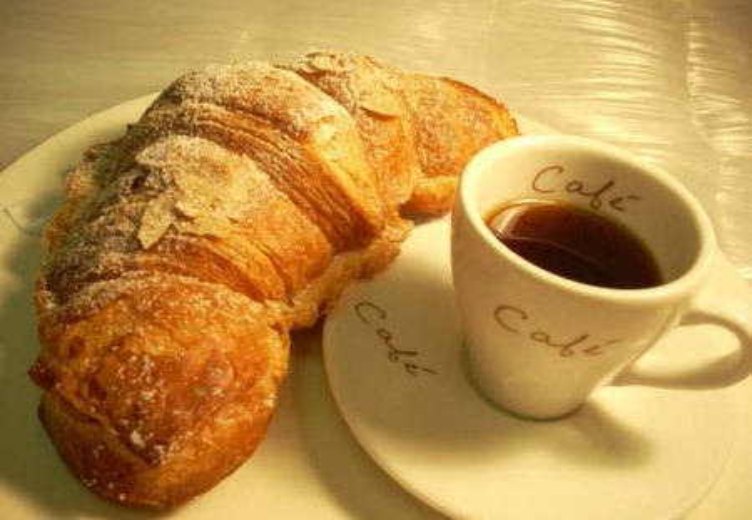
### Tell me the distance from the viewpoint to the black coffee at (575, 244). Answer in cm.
30.0

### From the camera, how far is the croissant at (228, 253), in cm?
29.0

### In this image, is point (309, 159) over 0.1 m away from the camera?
yep

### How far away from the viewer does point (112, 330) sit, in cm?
26.9

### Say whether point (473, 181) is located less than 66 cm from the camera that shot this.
yep

